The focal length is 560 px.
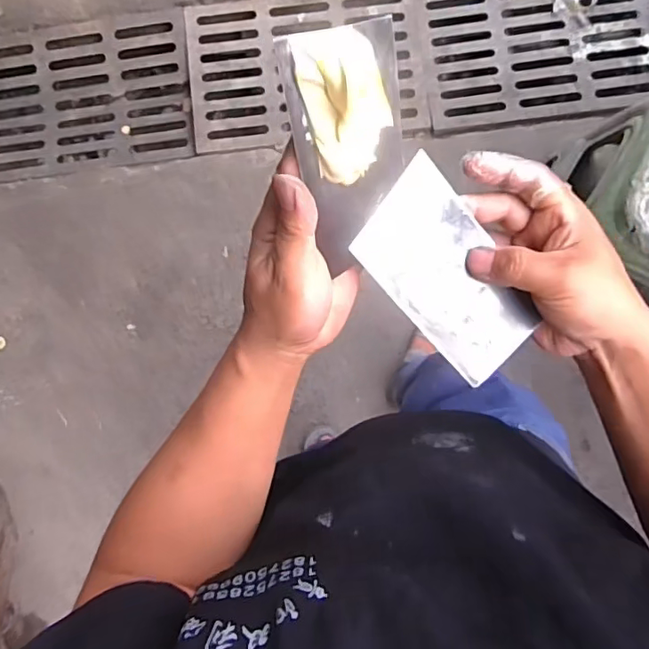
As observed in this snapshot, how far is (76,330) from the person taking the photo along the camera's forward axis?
1463mm

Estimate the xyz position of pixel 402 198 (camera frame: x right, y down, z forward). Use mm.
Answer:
(48, -77, 341)

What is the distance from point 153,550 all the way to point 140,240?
1.174m

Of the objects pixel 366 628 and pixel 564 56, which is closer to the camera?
pixel 366 628

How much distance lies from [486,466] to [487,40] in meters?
1.470

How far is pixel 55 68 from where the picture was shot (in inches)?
61.43

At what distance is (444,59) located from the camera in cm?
158.3

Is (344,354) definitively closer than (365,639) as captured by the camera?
No

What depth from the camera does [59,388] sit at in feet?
4.813

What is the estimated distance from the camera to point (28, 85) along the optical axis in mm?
1564

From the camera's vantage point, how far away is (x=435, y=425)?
439mm

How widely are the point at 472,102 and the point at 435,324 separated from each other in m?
1.318

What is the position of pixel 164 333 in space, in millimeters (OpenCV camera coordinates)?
(-428, 25, 1482)

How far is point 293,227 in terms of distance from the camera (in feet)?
0.944

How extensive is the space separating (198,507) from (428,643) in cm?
18.1

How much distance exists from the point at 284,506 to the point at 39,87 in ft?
5.280

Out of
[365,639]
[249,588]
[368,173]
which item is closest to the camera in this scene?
[365,639]

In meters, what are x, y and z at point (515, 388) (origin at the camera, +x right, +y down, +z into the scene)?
(0.246, 0.082, 0.716)

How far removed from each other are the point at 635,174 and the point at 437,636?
879 millimetres

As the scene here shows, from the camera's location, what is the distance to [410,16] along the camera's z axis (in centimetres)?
151.2

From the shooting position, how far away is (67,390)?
57.71 inches

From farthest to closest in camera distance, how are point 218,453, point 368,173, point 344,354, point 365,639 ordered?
point 344,354 → point 218,453 → point 368,173 → point 365,639

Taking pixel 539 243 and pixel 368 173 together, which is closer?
pixel 368 173
